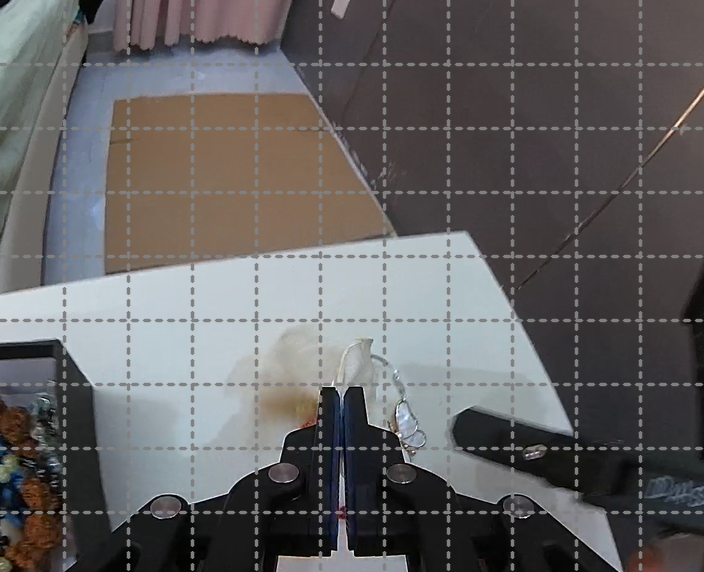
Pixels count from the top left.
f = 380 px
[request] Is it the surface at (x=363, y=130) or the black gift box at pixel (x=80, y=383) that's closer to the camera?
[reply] black gift box at pixel (x=80, y=383)
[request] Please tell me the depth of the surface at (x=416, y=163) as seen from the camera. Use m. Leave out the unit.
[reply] 0.839
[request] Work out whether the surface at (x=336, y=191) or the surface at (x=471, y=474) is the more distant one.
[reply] surface at (x=336, y=191)
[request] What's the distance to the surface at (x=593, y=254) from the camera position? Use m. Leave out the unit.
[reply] 0.509
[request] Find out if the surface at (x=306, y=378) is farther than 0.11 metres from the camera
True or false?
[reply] True.
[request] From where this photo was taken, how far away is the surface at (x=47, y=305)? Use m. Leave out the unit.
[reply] 0.164
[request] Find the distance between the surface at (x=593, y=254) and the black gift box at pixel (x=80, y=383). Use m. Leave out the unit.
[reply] 0.634
